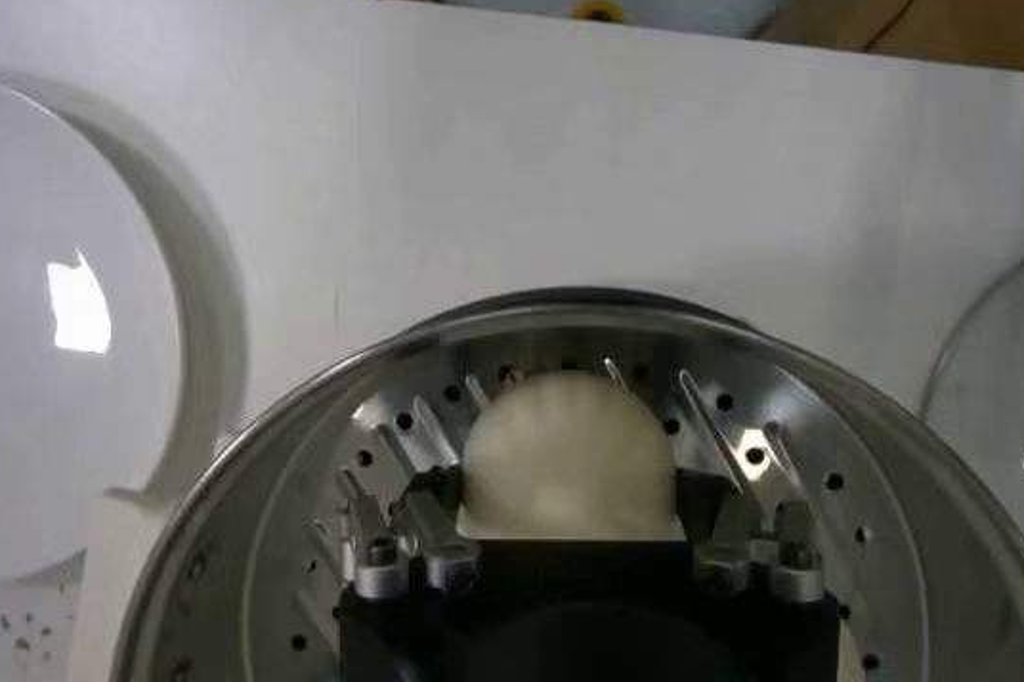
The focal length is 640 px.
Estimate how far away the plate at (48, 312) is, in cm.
40.0
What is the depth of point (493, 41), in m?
0.38
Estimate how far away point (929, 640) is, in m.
0.24
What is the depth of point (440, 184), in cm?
38.8
